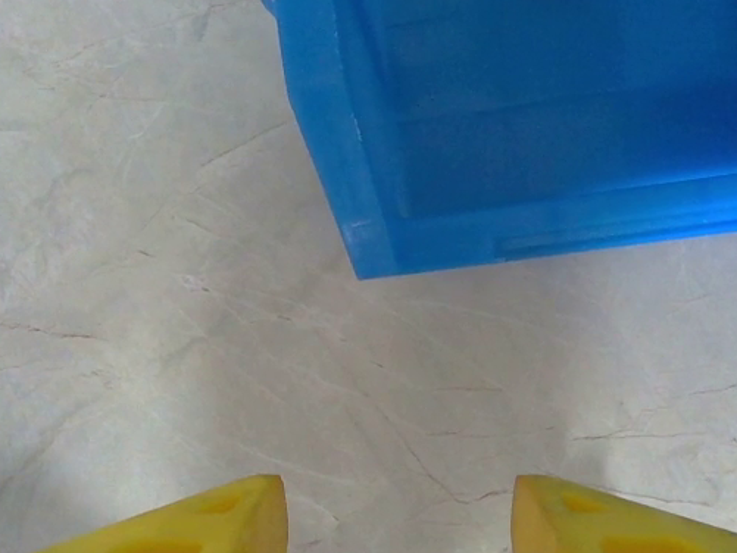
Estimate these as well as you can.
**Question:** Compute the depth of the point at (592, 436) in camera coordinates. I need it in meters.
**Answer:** 0.209 m from the camera.

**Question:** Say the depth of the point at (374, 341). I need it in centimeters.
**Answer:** Somewhere near 21.7 cm.

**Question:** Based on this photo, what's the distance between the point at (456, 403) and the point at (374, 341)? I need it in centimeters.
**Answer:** Approximately 3.9 cm.

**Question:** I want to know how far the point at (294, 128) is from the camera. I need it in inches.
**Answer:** Close to 8.6 in.

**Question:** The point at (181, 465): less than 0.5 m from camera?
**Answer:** yes

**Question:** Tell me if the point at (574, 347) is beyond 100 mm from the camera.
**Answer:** yes

